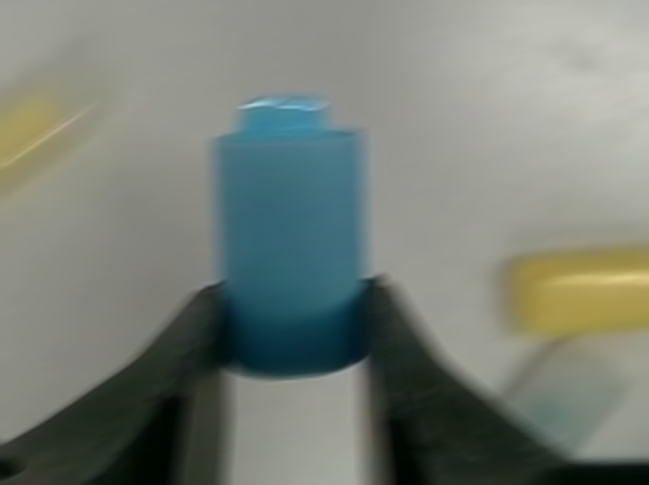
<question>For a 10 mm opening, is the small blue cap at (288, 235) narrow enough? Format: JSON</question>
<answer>{"value": false}</answer>
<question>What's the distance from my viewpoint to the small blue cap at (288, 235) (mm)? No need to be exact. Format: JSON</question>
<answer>{"value_mm": 131}</answer>
